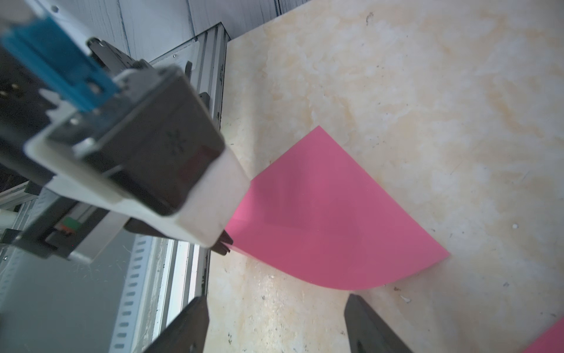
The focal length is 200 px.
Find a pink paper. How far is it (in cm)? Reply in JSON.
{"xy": [316, 221], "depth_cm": 22.0}
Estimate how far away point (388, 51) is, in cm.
26.7
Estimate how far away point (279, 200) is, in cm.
24.6
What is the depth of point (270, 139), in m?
0.286
